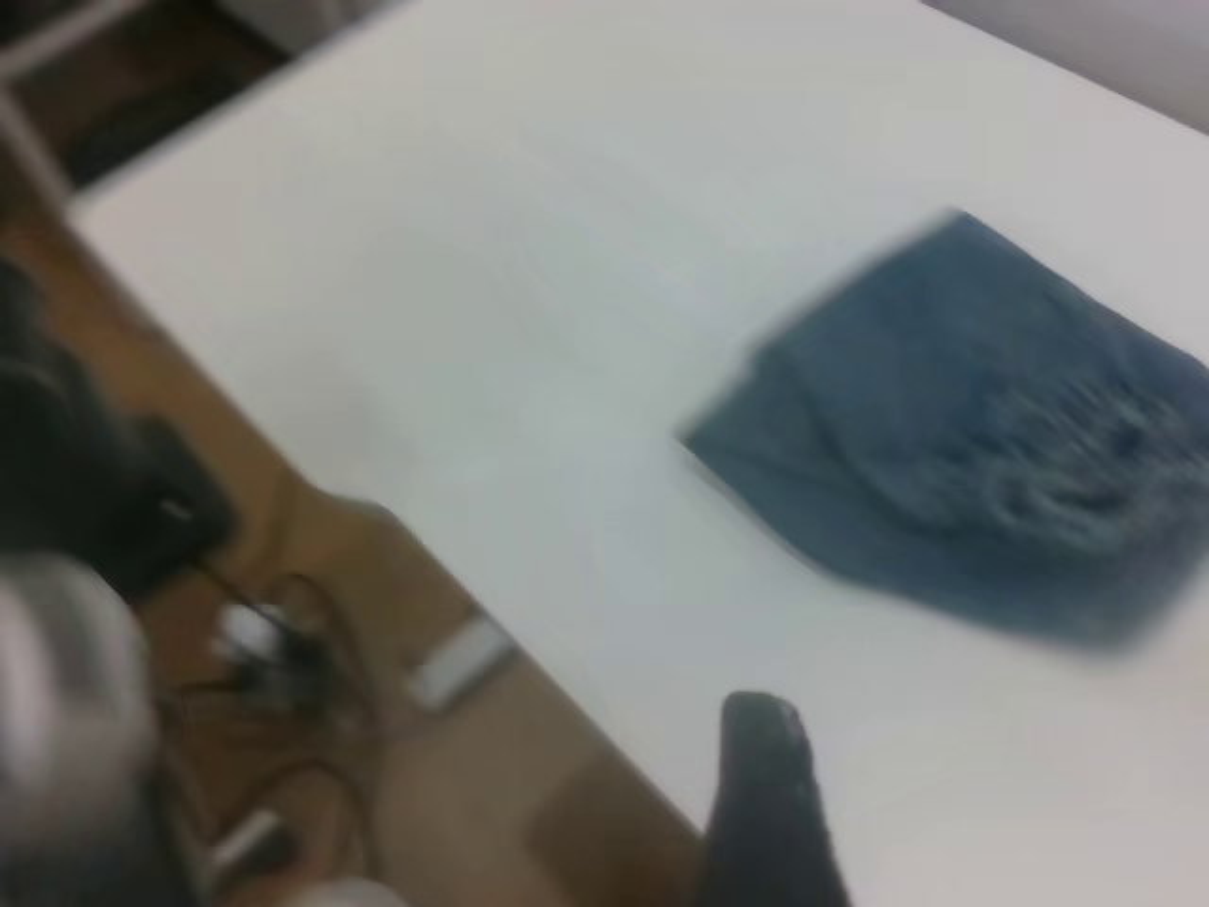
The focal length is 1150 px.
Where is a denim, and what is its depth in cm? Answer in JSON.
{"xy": [964, 435], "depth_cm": 65.1}
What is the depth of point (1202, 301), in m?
0.688
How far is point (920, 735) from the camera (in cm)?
57.0
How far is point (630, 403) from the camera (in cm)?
72.0
